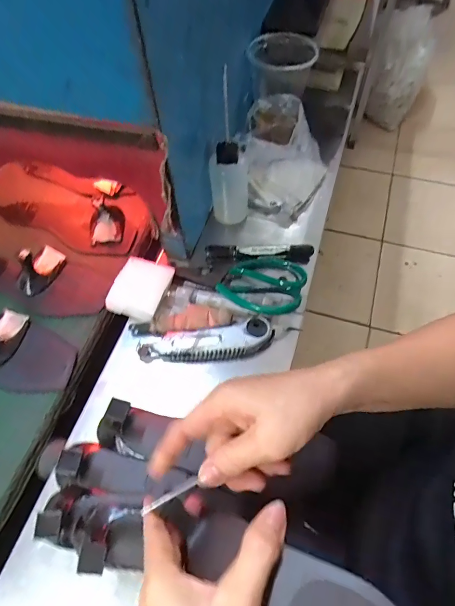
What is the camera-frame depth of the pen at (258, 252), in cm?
49.9
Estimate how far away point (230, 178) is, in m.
0.492
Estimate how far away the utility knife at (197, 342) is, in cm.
43.8
